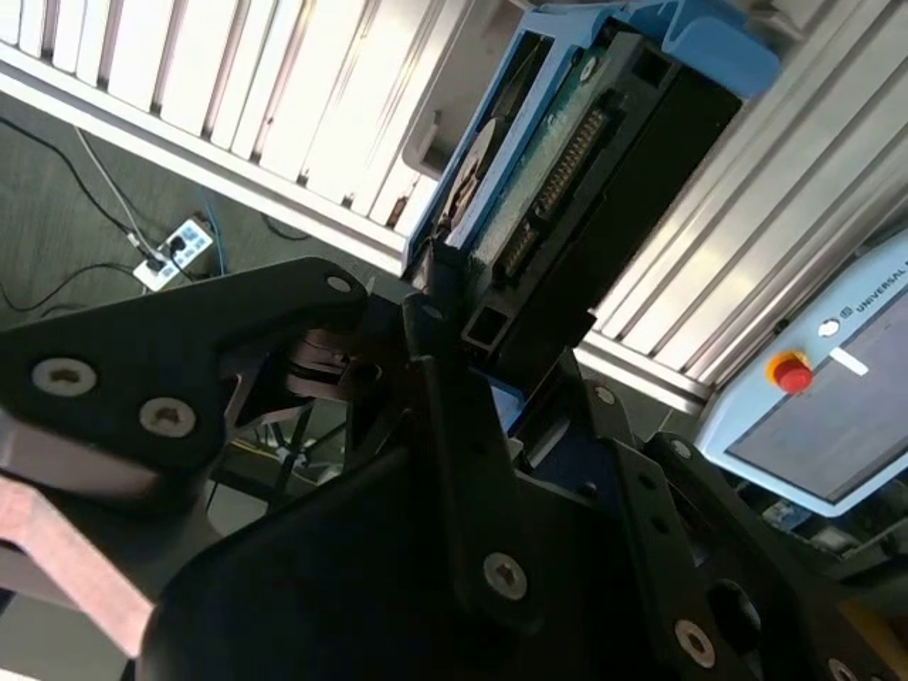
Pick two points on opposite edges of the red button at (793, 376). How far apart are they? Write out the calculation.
True size ≈ 3.0 cm
Edges: (780, 363), (805, 388)
Apparent size = √((805 - 780)² + (388 - 363)²) = 35 px
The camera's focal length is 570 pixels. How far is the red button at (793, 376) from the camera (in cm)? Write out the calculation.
Depth = focal length · true size / apparent size = 570 · 3.0 / 35 = 48.9 cm
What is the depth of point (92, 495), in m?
0.06
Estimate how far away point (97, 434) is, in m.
0.06
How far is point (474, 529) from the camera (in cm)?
6.8
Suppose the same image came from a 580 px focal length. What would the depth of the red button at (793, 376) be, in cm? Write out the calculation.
Depth = focal length · true size / apparent size = 580 · 3.0 / 35 = 49.7 cm
